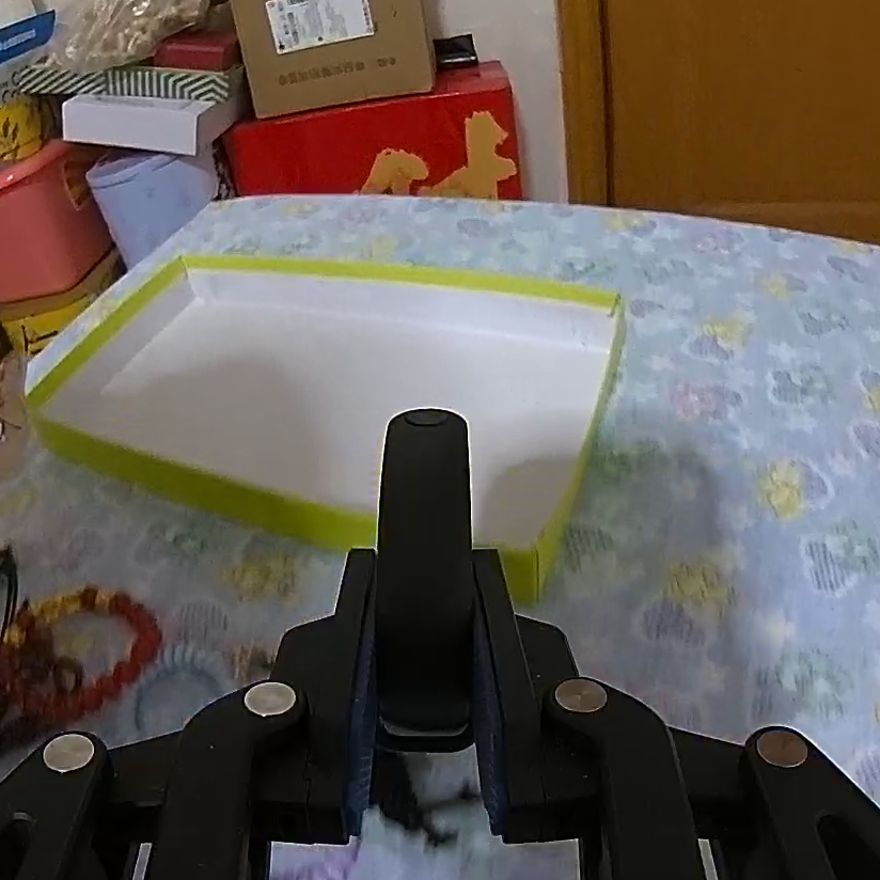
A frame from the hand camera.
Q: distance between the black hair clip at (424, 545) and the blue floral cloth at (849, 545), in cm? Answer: The distance from the black hair clip at (424, 545) to the blue floral cloth at (849, 545) is 20.1 centimeters.
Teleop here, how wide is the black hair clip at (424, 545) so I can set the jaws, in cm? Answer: From the image, the width of the black hair clip at (424, 545) is estimated at 1.5 centimeters.
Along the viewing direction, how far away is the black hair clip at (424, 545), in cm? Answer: Looking through the camera, the black hair clip at (424, 545) is about 10.0 centimeters away.
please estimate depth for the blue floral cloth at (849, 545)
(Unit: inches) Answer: The range from the camera to the blue floral cloth at (849, 545) is 8.2 inches.
